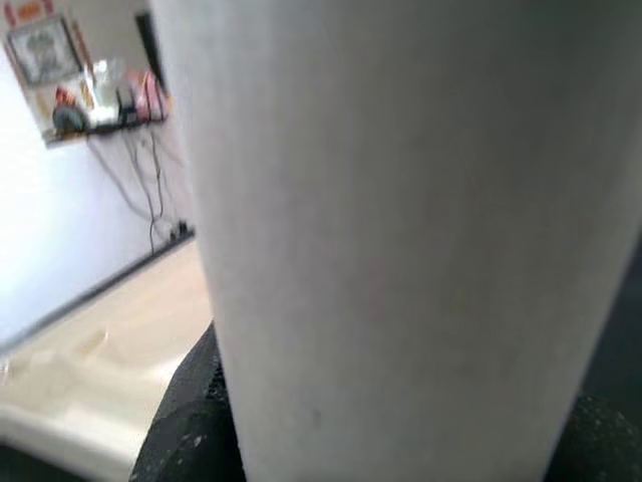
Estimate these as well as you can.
### In terms of depth, which comes first from the camera: point (x=175, y=411) or point (x=363, y=53)?
point (x=363, y=53)

### How much distance separates the camera from point (x=225, y=147)? In mm, please.
47

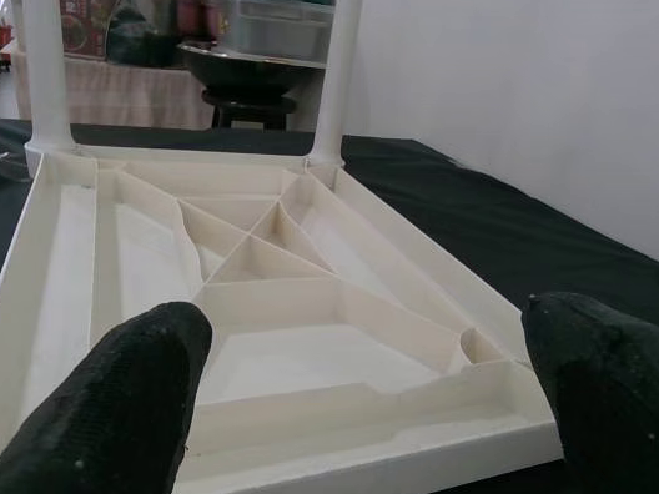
### In terms of depth, which comes first from the camera: point (x=11, y=386) or point (x=209, y=334)?
point (x=209, y=334)

### How much distance separates the camera from point (x=164, y=323)? In mm, please.
87

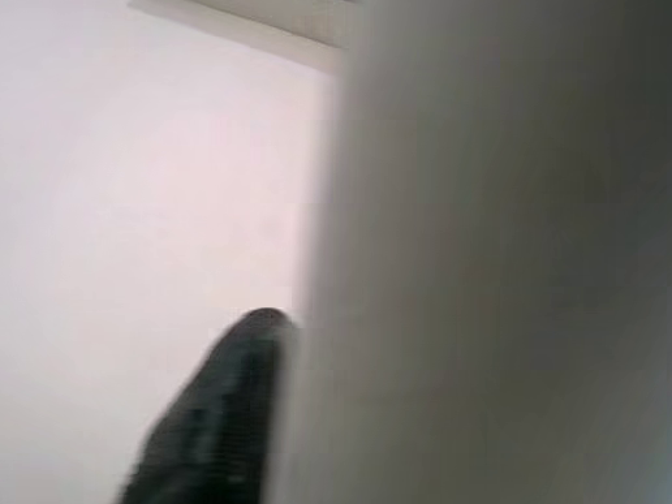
### In terms of depth, which comes first from the camera: point (x=473, y=95) or point (x=93, y=67)?
point (x=473, y=95)

### How much distance separates the camera from point (x=525, y=189)? In mm, please.
89

